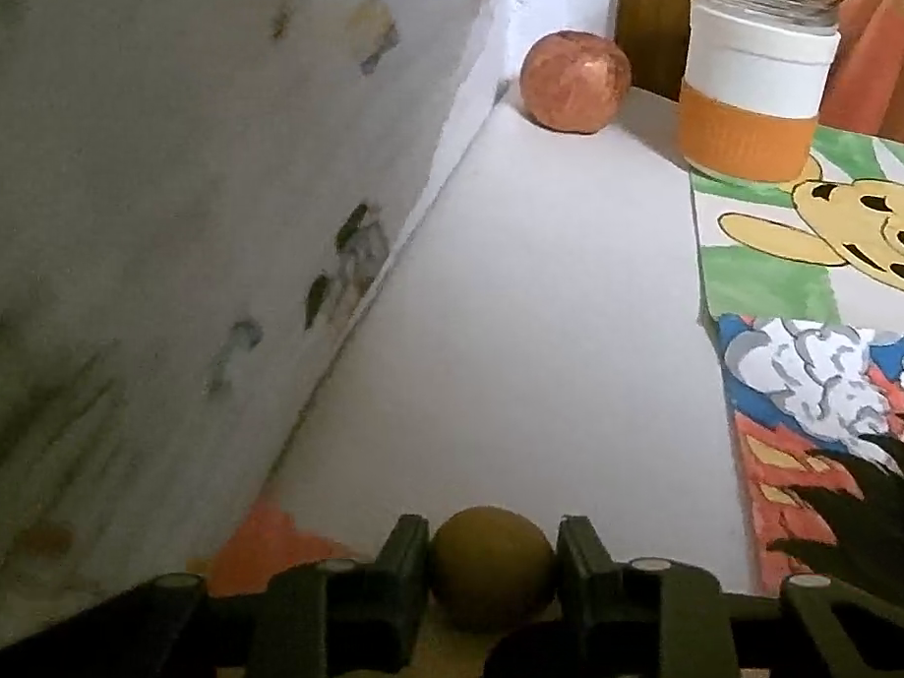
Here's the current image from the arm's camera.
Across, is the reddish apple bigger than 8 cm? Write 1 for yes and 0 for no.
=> 0
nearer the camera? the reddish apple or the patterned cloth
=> the patterned cloth
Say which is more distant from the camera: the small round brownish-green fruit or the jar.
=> the jar
